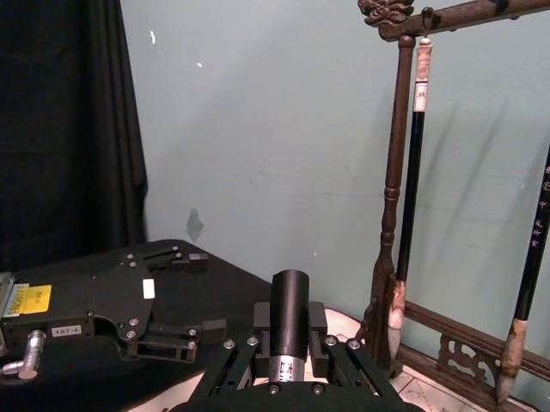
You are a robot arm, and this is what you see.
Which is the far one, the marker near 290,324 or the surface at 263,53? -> the surface at 263,53
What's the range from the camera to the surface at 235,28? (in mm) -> 534 mm
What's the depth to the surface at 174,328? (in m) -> 0.244 m
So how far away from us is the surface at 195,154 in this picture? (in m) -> 0.668 m
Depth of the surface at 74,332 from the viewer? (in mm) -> 233 mm
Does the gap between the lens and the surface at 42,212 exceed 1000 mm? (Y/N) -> N
